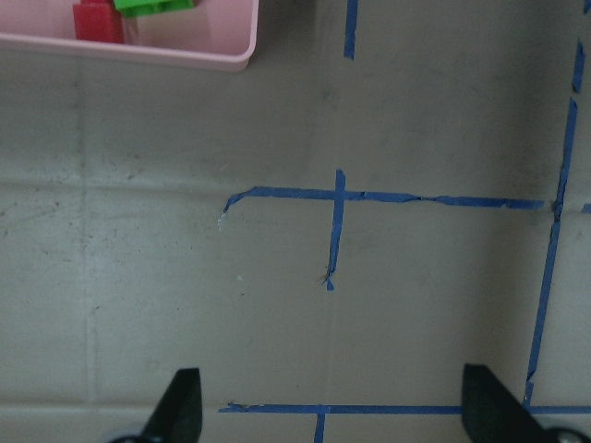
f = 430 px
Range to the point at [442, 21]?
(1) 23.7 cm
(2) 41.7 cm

2

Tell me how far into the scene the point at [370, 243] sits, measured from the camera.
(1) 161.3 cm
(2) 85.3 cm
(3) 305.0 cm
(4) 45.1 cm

4

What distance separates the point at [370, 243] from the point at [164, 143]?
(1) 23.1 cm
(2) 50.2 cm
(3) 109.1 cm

1

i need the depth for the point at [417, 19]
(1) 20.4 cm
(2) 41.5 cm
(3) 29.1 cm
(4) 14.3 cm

2

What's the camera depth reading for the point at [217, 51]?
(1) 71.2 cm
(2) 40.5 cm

2

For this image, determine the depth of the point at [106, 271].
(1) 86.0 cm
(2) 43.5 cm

2

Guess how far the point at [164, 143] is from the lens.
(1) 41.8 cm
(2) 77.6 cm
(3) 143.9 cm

1

